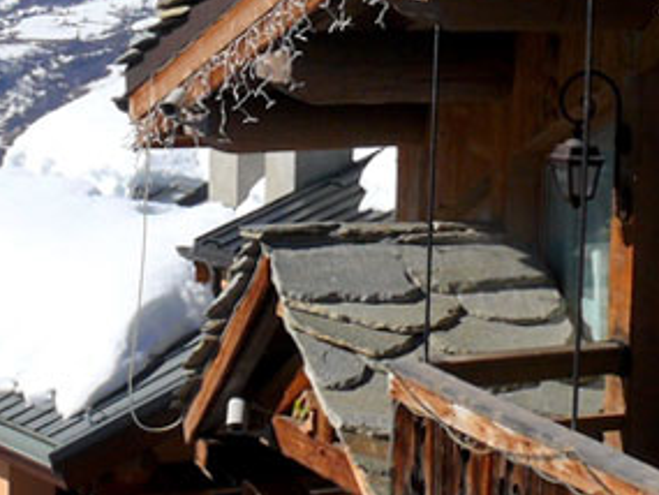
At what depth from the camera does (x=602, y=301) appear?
10.1 metres

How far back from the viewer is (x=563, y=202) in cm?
1045

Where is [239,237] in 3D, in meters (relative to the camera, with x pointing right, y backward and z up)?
(-0.59, -15.51, 0.07)

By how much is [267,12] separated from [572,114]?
144 cm

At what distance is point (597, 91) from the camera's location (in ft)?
32.4

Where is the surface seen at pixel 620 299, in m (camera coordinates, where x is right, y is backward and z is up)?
(1.20, -9.82, -0.21)

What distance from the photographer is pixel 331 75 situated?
10.3 m

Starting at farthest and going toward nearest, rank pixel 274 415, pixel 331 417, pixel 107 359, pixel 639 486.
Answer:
1. pixel 107 359
2. pixel 274 415
3. pixel 331 417
4. pixel 639 486

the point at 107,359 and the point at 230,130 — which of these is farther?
the point at 107,359

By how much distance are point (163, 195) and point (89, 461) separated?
6716 mm

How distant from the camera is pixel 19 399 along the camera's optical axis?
53.2 ft

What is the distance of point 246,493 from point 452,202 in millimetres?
3782

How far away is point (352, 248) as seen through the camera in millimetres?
10206

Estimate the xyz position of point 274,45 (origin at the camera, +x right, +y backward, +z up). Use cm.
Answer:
(-22, -951, 81)

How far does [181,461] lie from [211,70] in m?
6.56

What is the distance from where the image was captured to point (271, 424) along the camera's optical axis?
1080 centimetres

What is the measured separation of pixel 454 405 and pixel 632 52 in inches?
106

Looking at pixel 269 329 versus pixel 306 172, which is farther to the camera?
pixel 306 172

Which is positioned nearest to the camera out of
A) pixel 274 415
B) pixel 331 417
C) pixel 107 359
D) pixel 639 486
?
pixel 639 486

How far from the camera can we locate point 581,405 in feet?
32.3

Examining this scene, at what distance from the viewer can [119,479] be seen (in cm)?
1576

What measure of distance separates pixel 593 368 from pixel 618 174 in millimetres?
798

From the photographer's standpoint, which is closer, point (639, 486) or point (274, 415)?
point (639, 486)
